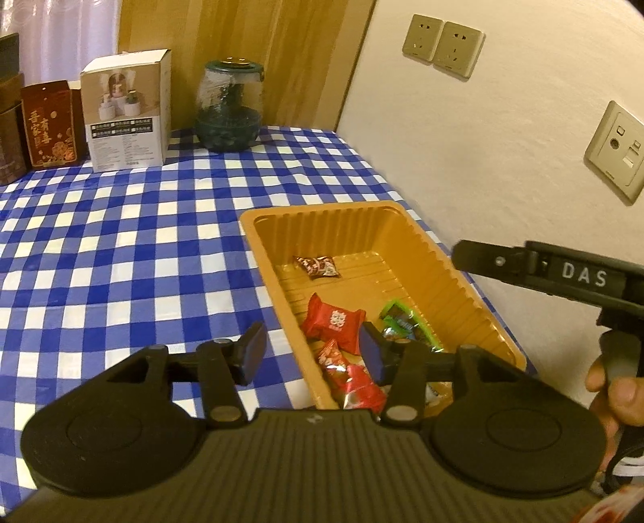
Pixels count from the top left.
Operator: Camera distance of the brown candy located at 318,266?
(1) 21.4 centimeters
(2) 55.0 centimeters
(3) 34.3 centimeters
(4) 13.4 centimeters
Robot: 3
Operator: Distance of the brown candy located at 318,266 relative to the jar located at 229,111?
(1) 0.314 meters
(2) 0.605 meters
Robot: 1
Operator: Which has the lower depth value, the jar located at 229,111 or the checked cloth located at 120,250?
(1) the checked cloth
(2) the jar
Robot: 1
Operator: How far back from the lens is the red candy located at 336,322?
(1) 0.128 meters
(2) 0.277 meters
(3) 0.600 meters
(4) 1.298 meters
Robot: 2
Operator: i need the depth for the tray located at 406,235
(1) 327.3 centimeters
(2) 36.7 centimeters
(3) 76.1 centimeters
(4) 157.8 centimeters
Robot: 2
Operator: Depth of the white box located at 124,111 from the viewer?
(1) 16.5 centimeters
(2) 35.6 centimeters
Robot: 2
